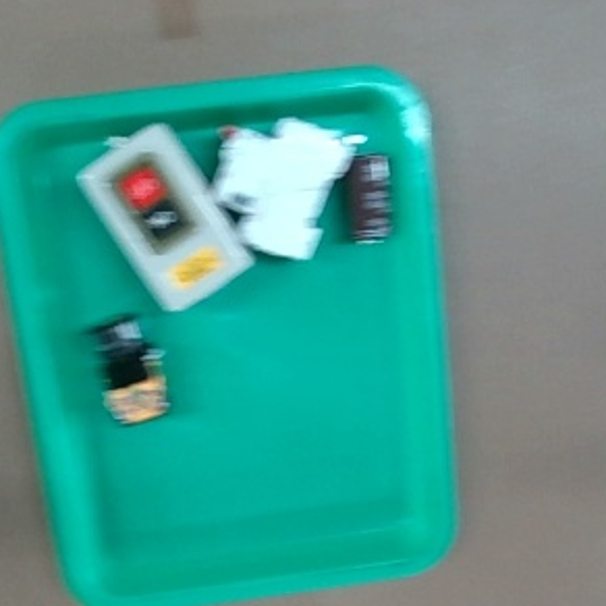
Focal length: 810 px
Input: Check whether the width of the green tray at (293, 472) is under 11cm.
Output: no
